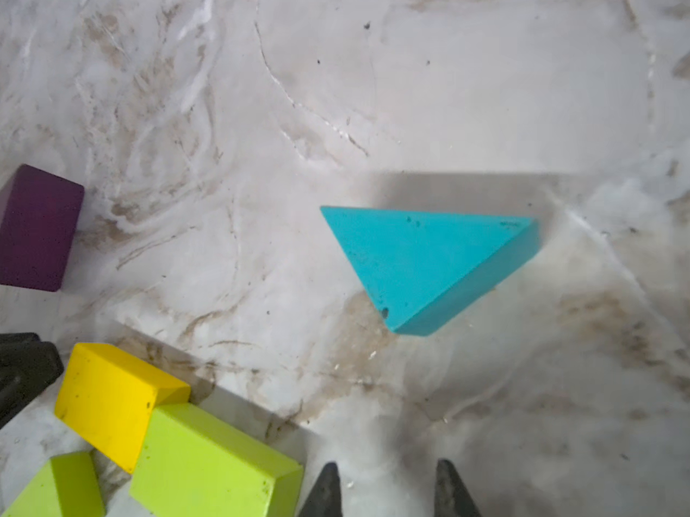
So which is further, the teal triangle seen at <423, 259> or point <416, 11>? Point <416, 11>.
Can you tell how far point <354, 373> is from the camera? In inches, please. 4.7 in.
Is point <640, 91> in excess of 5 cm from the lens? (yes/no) Yes.
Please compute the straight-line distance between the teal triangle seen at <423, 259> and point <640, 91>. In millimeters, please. 78 mm.
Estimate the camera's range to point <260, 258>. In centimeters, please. 15.1 cm.
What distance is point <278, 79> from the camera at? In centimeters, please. 17.0 cm.
